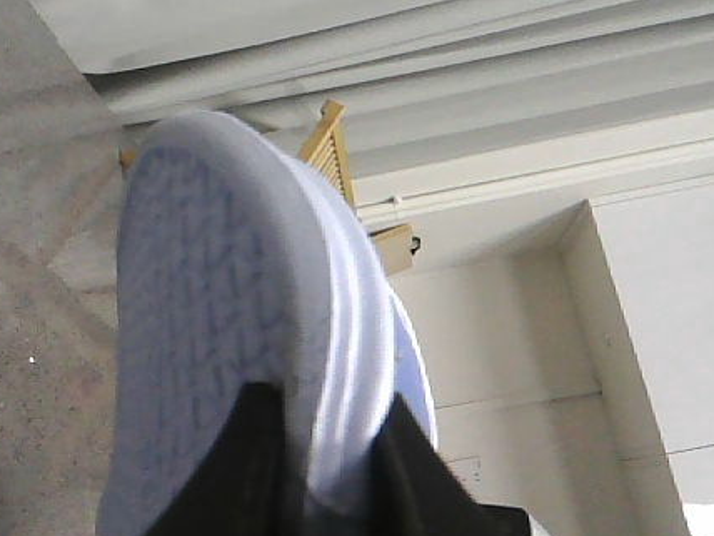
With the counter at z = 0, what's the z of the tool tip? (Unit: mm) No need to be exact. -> 250
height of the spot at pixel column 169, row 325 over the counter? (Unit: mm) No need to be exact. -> 224
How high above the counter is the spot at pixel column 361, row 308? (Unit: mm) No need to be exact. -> 260
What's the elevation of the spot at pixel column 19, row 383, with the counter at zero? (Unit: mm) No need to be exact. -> 0
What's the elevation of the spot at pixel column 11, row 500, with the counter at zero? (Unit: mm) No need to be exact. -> 0
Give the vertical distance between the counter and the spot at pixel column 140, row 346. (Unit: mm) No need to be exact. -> 215
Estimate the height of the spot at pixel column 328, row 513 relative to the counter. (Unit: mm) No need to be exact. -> 252
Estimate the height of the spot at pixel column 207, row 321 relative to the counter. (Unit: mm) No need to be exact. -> 234
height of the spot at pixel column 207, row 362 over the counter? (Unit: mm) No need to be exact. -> 232
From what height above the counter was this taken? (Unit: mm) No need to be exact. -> 261
